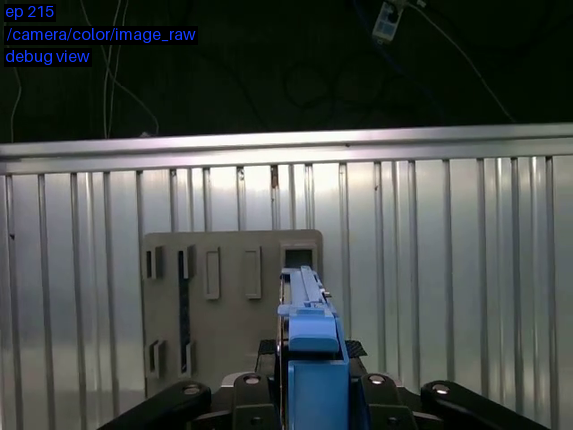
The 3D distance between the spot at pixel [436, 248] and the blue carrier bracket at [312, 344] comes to 0.334 metres.
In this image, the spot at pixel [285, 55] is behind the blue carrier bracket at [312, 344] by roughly 1.108 metres.
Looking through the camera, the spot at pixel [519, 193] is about 0.412 metres away.
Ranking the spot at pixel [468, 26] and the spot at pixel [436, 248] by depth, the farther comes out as the spot at pixel [468, 26].
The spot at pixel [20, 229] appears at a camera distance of 0.423 metres.
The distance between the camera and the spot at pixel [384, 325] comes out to 0.417 metres.
